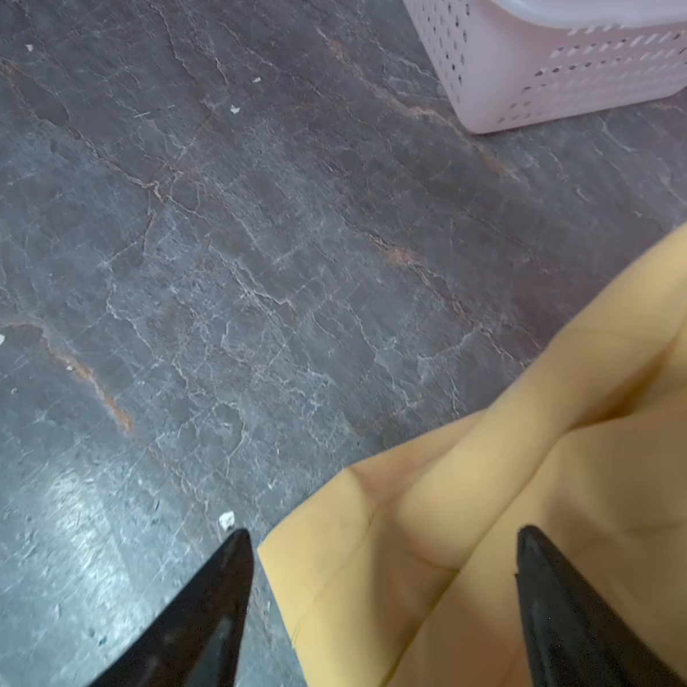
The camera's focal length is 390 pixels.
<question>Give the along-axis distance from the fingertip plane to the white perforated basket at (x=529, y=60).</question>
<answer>17.8 centimeters.</answer>
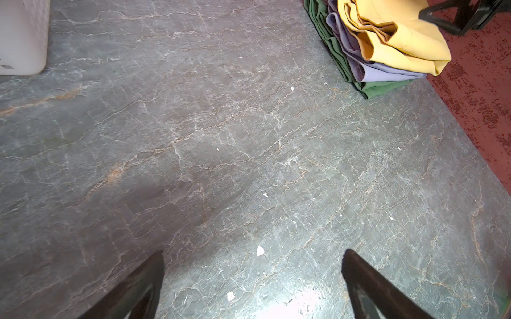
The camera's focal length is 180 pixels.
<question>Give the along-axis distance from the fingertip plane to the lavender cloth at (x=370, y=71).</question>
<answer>29.9 centimeters.</answer>
